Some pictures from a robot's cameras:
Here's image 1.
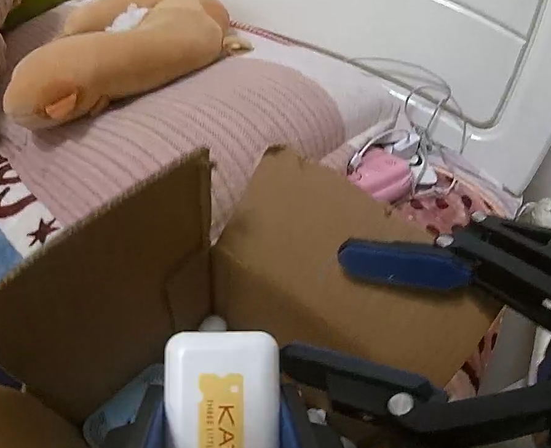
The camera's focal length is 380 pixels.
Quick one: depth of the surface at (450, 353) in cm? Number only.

15.7

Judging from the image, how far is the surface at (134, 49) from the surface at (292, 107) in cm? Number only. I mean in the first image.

18.5

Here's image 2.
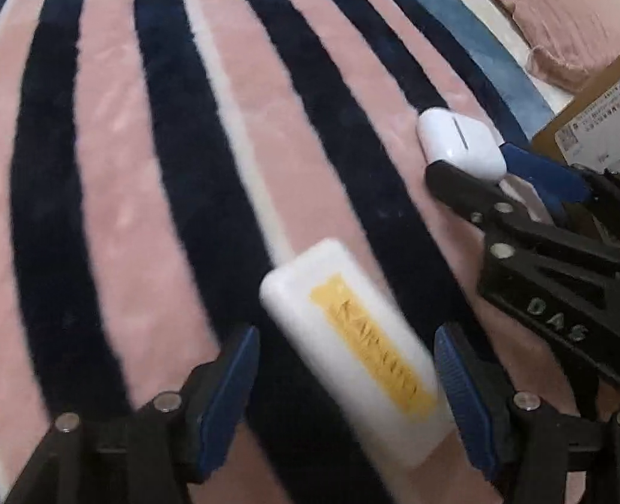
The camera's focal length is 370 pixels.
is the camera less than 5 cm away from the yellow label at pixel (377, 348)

no

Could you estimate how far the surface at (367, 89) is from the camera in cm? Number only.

18.5

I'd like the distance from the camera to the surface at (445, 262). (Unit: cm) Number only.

15.7

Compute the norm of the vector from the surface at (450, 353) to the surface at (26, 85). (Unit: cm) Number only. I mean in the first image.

43.2

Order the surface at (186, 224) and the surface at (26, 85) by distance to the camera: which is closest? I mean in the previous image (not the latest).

surface at (186, 224)

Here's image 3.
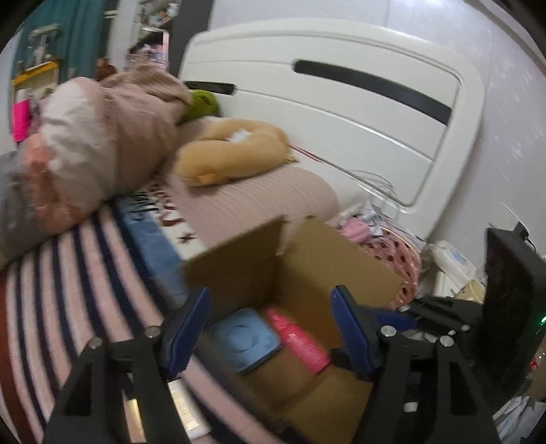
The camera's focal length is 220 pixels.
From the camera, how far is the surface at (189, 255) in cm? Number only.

40.0

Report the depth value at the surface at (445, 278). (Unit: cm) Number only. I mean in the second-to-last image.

15.3

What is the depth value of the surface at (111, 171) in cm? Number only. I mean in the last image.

40.4

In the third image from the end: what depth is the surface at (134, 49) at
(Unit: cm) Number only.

37.0

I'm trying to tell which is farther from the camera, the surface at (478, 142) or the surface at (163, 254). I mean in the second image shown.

surface at (478, 142)

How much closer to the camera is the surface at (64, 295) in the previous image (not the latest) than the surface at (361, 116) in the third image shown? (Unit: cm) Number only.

42.8

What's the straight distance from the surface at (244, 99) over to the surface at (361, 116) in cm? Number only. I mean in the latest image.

49.6

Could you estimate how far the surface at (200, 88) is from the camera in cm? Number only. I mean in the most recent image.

95.4

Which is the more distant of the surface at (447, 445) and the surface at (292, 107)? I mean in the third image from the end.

surface at (292, 107)

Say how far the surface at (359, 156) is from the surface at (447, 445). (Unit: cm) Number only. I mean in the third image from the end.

35.2

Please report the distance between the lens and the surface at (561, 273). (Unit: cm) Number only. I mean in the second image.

9.5

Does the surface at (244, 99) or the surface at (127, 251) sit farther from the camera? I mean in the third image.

surface at (244, 99)

